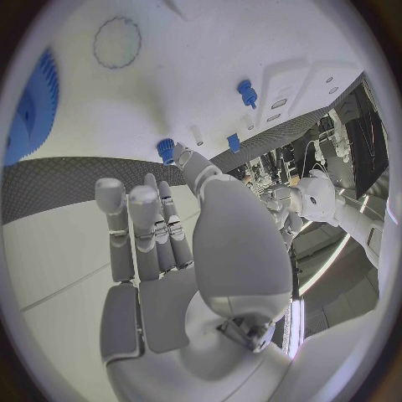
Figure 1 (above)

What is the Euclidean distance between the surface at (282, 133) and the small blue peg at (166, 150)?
366 mm
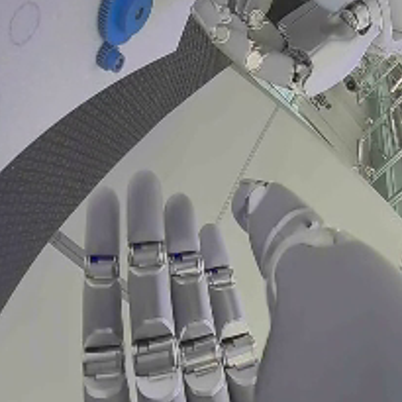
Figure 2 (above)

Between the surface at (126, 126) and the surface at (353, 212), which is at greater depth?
the surface at (353, 212)
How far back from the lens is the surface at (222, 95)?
1385 mm
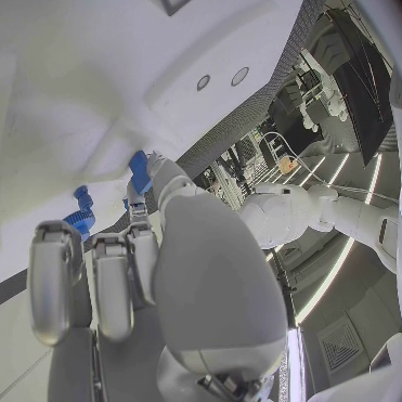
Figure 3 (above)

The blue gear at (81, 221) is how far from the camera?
129 mm
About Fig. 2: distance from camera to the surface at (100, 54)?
248 mm
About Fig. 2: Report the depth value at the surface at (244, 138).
1399 mm
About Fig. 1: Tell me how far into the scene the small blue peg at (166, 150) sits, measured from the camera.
122 mm
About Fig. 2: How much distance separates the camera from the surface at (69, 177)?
330 mm
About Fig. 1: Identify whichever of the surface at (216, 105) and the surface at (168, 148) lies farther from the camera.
the surface at (168, 148)
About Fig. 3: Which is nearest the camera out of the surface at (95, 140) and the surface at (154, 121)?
the surface at (95, 140)
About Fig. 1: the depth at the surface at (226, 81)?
72 mm
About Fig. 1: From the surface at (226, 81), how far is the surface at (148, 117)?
69 mm
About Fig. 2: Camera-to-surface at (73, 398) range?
824 mm
